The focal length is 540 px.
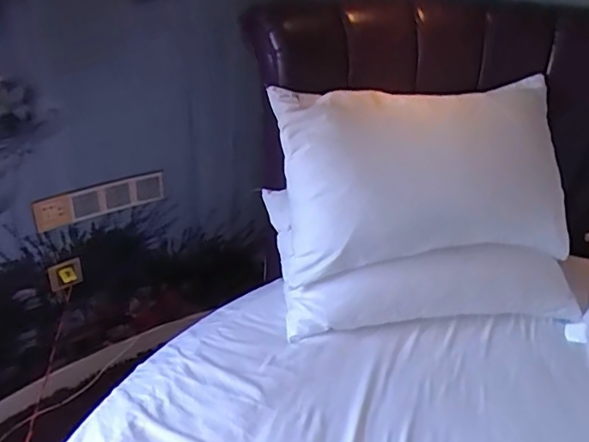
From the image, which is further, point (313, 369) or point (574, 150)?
point (574, 150)

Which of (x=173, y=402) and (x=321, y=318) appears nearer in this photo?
(x=173, y=402)

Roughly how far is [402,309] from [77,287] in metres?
0.847

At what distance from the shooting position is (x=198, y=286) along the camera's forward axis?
1.718m

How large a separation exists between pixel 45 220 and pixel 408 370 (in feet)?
2.956

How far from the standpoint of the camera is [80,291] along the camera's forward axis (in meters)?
1.459

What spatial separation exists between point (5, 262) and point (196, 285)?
582 mm

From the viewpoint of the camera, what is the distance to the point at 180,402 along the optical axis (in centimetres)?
105.2

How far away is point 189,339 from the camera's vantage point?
1212mm

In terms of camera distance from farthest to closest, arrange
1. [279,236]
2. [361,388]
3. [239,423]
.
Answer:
[279,236] → [361,388] → [239,423]

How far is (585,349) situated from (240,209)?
39.96 inches

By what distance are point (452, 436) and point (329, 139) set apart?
64.5cm

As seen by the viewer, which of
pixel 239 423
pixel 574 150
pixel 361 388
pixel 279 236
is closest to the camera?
pixel 239 423

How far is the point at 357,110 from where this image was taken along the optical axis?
119.6cm

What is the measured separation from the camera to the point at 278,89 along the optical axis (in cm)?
125.5

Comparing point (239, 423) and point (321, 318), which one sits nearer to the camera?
point (239, 423)

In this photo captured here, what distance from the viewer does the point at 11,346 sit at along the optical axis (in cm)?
136.5

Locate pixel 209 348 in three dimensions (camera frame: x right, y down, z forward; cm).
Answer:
(-18.0, 27.2, 116.3)

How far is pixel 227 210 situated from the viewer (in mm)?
1679

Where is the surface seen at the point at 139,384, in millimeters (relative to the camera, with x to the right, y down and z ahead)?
(-319, 336, 1121)

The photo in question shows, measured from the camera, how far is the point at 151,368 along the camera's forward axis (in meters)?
1.154

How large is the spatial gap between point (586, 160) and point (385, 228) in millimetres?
743

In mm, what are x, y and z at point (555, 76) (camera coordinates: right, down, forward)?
(698, -387, 1459)
